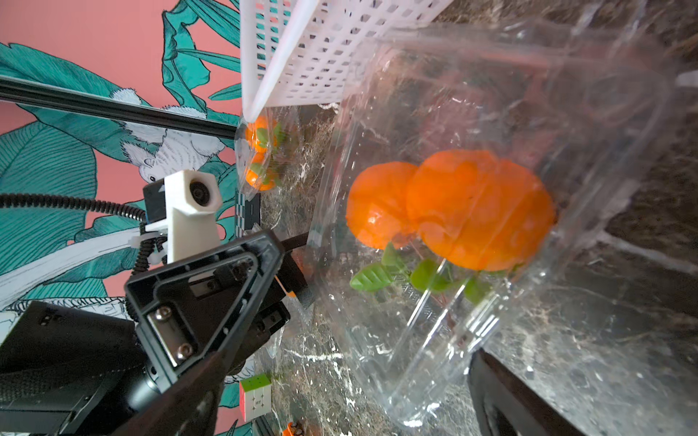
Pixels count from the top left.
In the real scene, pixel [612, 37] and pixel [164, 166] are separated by 0.827 meters, point to point.
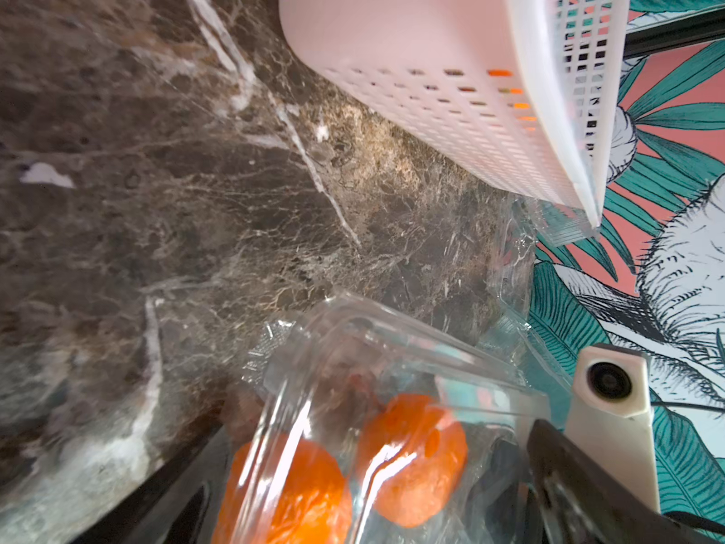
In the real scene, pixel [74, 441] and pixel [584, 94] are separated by 0.422 meters, point to point.
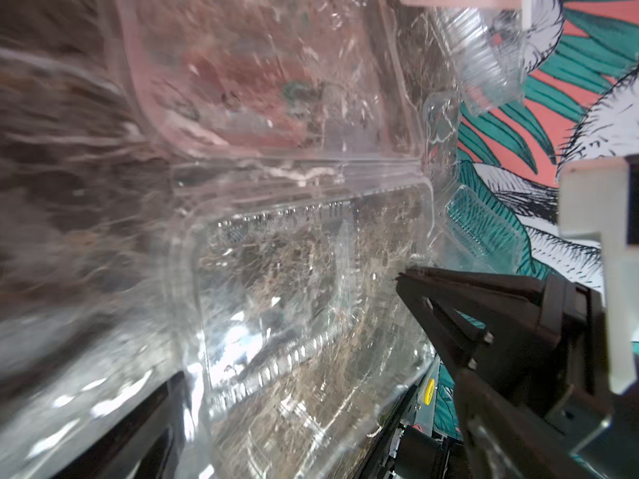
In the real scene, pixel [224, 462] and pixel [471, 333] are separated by 0.176 meters, point to point.
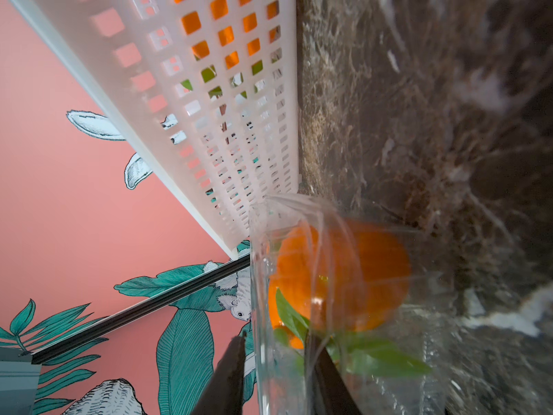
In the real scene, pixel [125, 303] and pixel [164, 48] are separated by 0.918 meters, point to point.
